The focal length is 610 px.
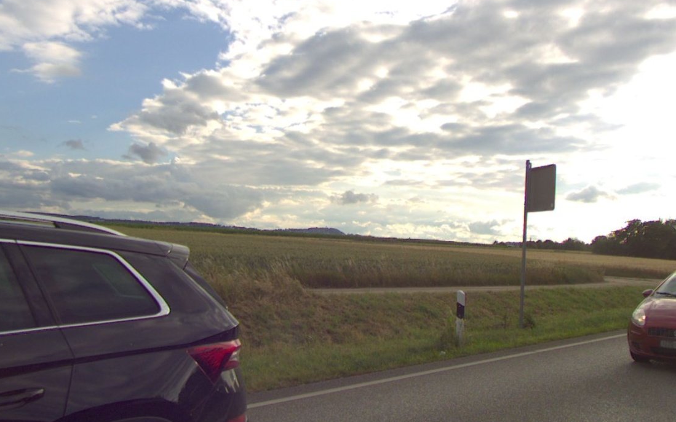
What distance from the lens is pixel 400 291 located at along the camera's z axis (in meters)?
19.0

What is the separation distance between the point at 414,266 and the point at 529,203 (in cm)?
1033

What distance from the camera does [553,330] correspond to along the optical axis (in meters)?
12.7

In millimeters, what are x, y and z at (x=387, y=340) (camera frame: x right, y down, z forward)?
(933, 2414, 11763)

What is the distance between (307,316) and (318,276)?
6505mm

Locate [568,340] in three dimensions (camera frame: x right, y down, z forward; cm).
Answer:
(423, 233, 1166)

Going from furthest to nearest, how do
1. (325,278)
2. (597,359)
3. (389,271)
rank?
(389,271)
(325,278)
(597,359)

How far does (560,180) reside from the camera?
1420cm

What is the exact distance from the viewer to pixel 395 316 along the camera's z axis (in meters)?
14.3

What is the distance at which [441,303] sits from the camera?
16280mm

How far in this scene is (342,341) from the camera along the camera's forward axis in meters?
11.9

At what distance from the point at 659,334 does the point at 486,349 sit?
2516mm

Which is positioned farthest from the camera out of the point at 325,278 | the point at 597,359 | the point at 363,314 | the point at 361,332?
the point at 325,278

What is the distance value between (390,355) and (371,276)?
38.7 ft

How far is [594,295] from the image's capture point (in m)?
22.7

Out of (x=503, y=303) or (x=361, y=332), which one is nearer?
(x=361, y=332)

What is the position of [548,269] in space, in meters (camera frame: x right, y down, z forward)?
(9.92, 2.72, 30.10)

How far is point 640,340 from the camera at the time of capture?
906 cm

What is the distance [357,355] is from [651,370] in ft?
12.8

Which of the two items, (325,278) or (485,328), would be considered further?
(325,278)

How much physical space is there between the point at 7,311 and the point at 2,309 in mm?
43

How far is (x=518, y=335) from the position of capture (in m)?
11.9

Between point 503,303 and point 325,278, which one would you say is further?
point 325,278
